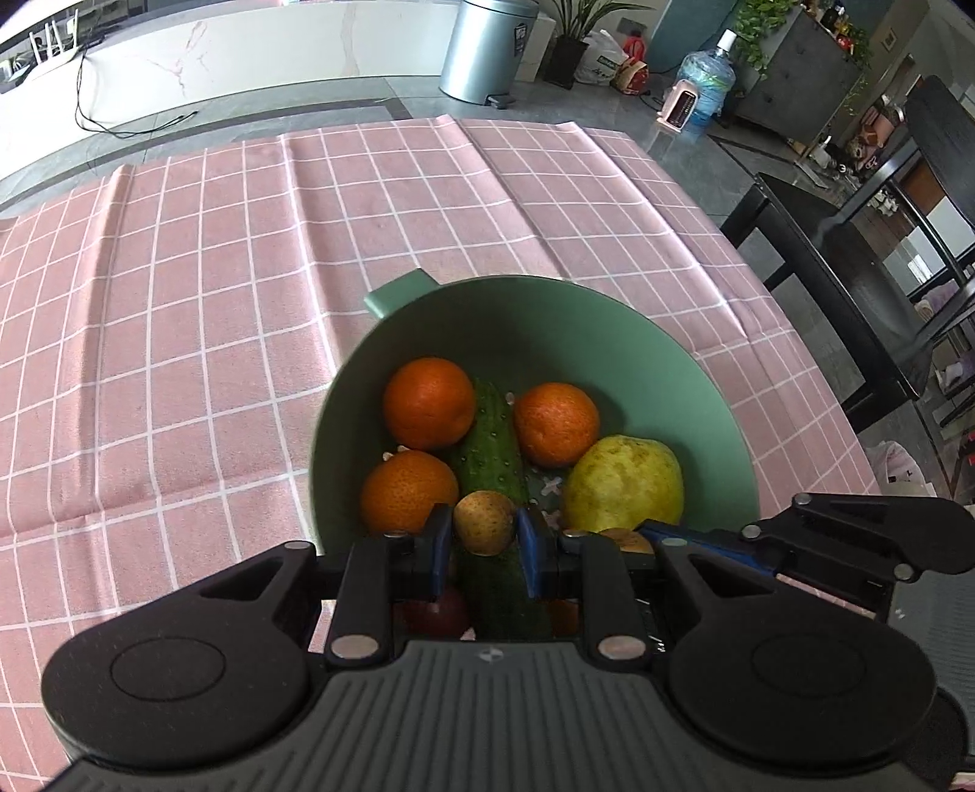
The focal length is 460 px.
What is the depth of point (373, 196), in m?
0.332
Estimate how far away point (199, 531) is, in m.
0.190
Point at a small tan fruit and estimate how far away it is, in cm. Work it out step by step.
Location: (485, 523)
Edges: (480, 556), (487, 490)
Apparent size = sqrt((487 - 480)**2 + (556 - 490)**2) = 66 px
True size ~ 2.1 cm
Depth = focal length * true size / apparent size = 460 * 2.1 / 66 = 14.6 cm
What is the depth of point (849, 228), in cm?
64.7
